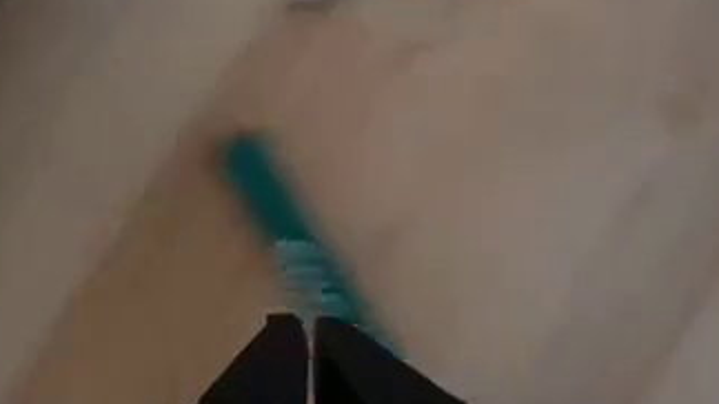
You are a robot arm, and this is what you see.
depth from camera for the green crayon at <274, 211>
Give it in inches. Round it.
5 in.
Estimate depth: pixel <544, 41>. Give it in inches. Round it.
5 in.
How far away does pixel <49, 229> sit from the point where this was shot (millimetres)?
115 mm.
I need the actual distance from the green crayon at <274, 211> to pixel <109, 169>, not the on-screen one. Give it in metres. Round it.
0.03 m.
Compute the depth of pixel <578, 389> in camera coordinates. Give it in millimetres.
137 mm.
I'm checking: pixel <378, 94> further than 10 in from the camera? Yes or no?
No.
